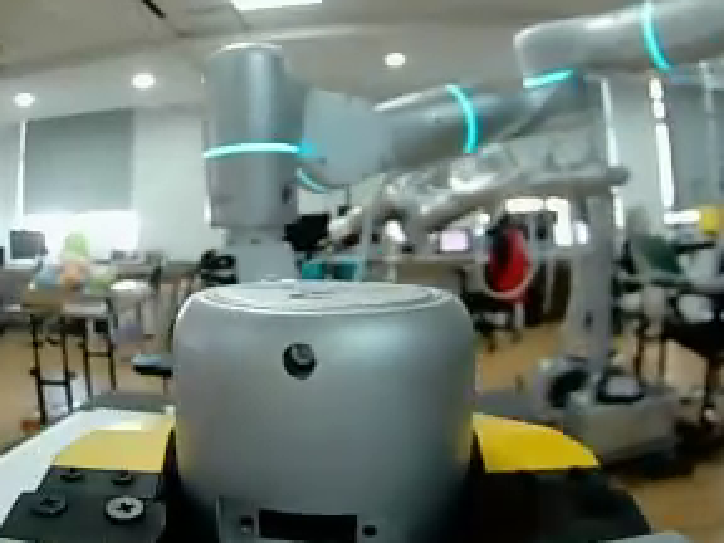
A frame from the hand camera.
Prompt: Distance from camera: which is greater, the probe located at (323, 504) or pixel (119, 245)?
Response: Pixel (119, 245), it's more distant.

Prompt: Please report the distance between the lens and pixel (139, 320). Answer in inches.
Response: Roughly 181.0in.

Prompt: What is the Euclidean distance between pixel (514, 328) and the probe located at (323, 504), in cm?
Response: My estimate is 486.8cm.

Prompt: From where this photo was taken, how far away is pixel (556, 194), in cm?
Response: I'd say 194.9cm.

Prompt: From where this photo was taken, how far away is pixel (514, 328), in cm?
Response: Roughly 471.4cm from the viewpoint.

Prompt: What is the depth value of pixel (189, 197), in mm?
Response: Its depth is about 4820mm.

